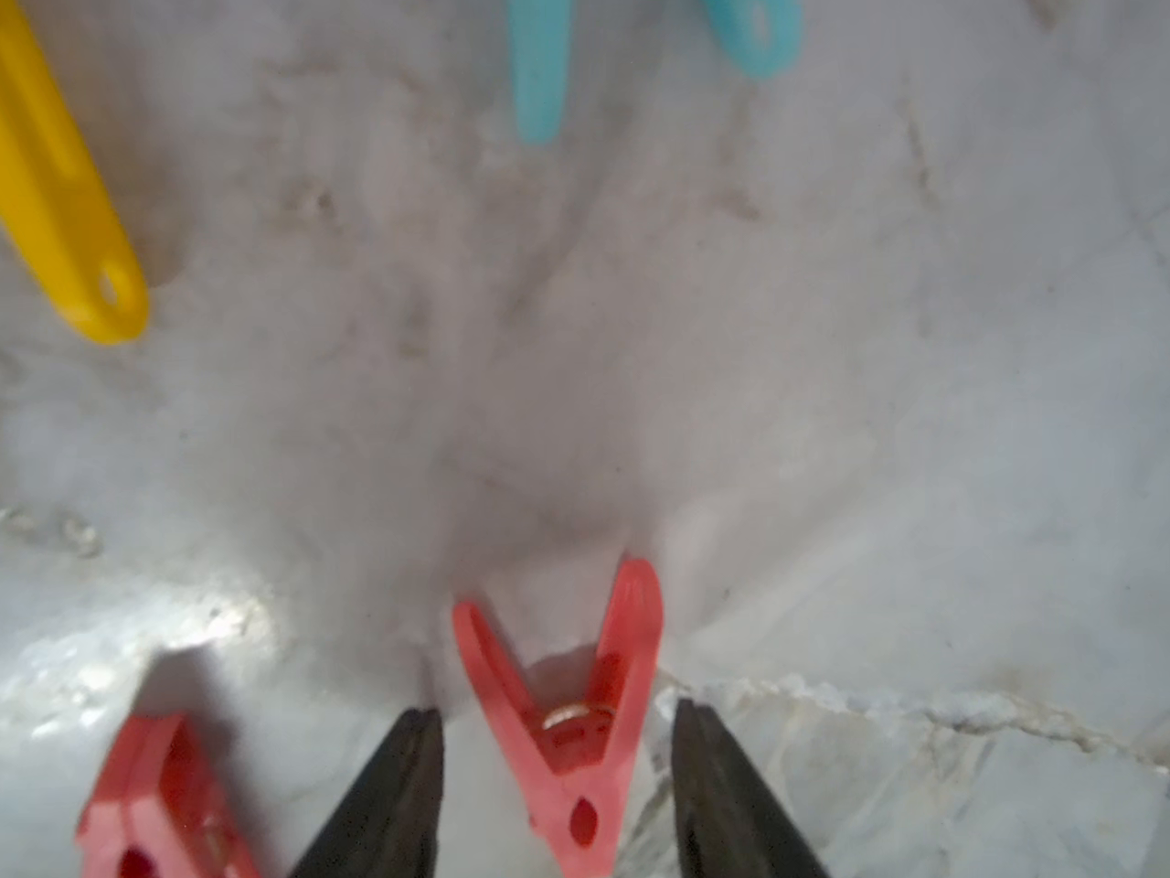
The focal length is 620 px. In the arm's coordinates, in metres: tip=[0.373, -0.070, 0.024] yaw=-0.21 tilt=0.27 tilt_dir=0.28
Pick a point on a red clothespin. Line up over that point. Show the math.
Red clothespin: at (566, 755)
Going straight down, the gripper lands at: (564, 737)
Error right in the picture ≈ 0.001 m
Error up in the picture ≈ -0.003 m
Picture right, in the arm's axes = (cos(yaw), sin(yaw)) = (cos(-0.21), sin(-0.21)) = (0.978, -0.208)
Picture up, in the arm's axes = (-sin(yaw), cos(yaw)) = (0.208, 0.978)
Move = error right × picture right + error up × picture up = 0.001 × (0.978, -0.208) + (-0.003) × (0.208, 0.978) = (0.000, -0.003) m
Goal = tip + move = (0.373, -0.070) + (0.000, -0.003) = (0.373, -0.073) m
Length of the move = √(0.000² + (-0.003)²) = 0.003 m
Lined up already (within 0.02 m)? 0.003 < 0.02, so yes
